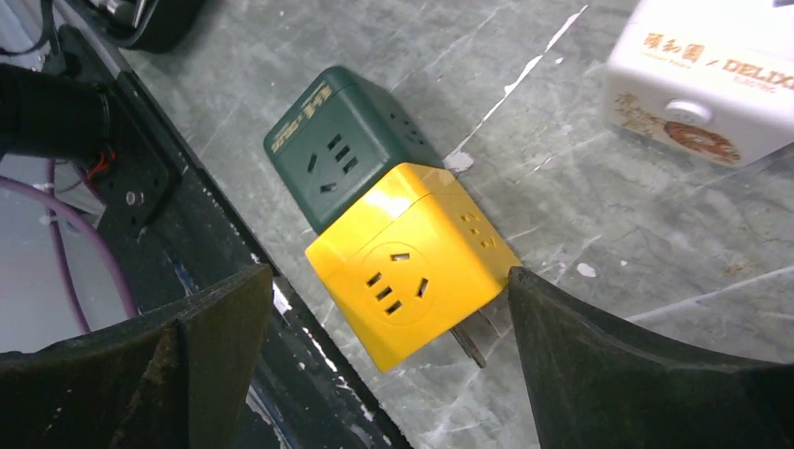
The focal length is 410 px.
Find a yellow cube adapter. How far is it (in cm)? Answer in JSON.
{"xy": [412, 259], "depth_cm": 15.0}
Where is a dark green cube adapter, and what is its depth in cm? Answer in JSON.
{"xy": [345, 133], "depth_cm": 16.6}
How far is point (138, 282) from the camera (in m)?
0.32
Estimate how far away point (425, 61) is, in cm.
21.5
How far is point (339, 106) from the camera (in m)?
0.17
